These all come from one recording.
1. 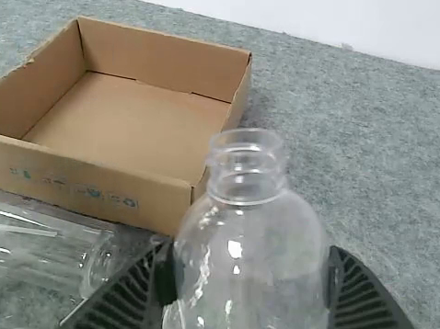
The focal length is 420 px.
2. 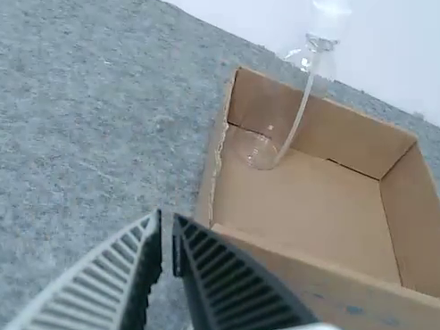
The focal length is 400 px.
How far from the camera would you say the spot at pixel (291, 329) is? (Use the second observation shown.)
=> around 8.1 cm
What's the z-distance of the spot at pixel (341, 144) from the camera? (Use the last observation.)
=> around 42.5 cm
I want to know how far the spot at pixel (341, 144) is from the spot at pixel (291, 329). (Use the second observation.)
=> around 36.5 cm
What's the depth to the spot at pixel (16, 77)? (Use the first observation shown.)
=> around 29.7 cm
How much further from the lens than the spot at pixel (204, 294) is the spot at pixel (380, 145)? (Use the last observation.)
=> around 31.7 cm
